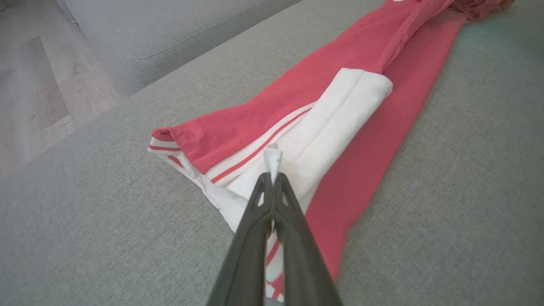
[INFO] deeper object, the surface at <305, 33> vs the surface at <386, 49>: The surface at <305, 33>
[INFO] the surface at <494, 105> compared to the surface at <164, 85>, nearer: The surface at <494, 105>
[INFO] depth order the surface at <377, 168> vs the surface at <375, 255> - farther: The surface at <377, 168>
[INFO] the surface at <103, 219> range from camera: 173 mm
